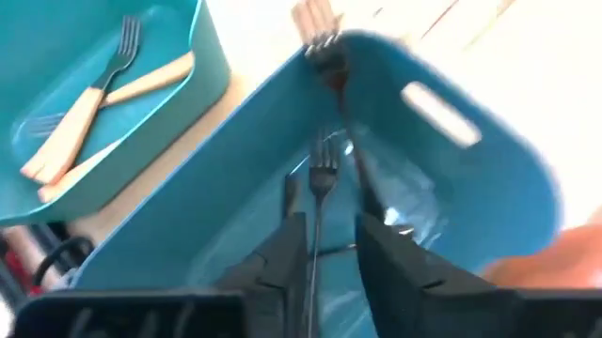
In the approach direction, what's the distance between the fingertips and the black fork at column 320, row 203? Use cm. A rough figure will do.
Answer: around 17 centimeters
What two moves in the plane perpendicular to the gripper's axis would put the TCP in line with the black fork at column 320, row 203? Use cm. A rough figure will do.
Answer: right 1 centimeter, down 7 centimeters
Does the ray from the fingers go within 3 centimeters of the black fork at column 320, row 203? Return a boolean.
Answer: false
